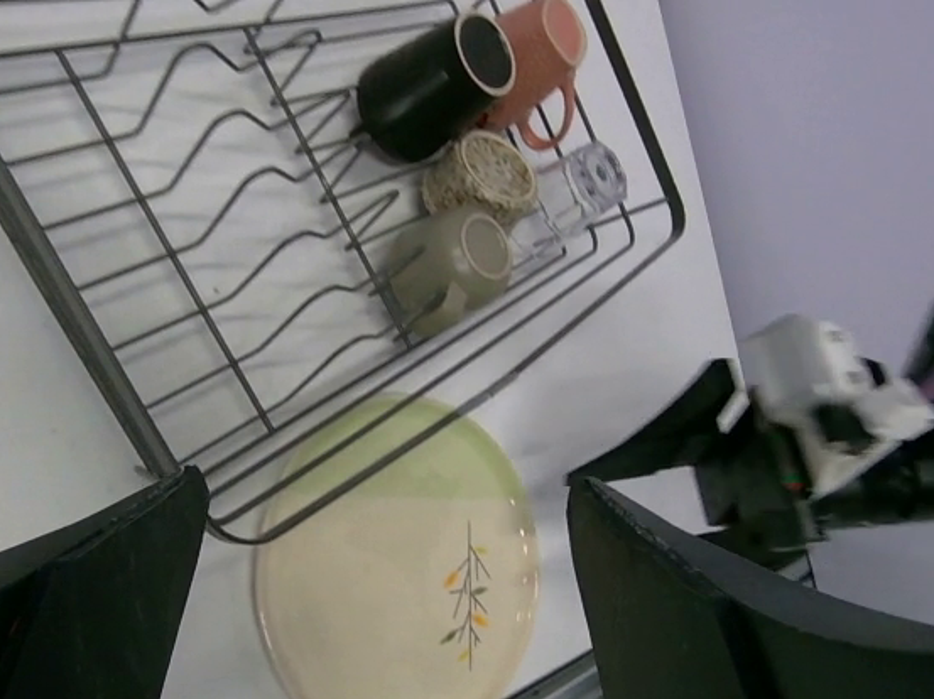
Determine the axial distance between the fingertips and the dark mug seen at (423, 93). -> 30.0 cm.
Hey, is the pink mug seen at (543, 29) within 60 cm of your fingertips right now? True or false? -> True.
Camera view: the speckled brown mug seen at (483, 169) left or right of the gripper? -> Right.
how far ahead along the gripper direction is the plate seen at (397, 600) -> 8.3 cm.
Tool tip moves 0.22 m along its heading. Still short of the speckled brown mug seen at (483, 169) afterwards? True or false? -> True.
